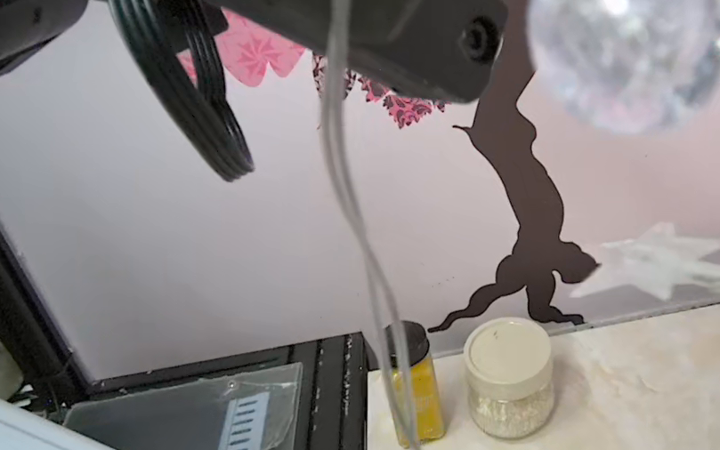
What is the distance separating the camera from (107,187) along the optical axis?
61.8 centimetres

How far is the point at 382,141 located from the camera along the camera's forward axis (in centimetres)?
58.6

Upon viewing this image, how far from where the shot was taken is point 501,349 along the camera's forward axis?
53.2 cm

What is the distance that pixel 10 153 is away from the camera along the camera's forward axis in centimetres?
60.4

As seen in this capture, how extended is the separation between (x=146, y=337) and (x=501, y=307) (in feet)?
1.242

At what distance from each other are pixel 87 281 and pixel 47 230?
58 millimetres

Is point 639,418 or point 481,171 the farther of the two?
point 481,171

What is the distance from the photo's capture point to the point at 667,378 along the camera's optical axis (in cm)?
54.0

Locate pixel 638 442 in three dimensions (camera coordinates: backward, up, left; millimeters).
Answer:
(-496, -184, -250)

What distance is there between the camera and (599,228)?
62.4 cm

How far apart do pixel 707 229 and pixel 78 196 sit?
63.8 centimetres

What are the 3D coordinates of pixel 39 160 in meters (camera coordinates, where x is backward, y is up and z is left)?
(-0.605, 0.052, 0.261)

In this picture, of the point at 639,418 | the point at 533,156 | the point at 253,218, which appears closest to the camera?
the point at 639,418

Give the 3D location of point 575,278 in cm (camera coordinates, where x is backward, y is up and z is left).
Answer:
(-65.8, -5.8, -25.0)

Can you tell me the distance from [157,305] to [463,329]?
32.1 centimetres

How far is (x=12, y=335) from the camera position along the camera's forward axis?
66.0 cm

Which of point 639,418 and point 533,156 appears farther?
point 533,156

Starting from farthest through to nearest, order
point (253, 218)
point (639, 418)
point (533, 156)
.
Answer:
point (253, 218) > point (533, 156) > point (639, 418)

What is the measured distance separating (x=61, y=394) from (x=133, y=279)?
0.440 ft

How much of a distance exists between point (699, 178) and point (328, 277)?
0.416 metres

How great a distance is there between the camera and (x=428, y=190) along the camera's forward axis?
0.610 m

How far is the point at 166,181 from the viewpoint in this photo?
61.4cm
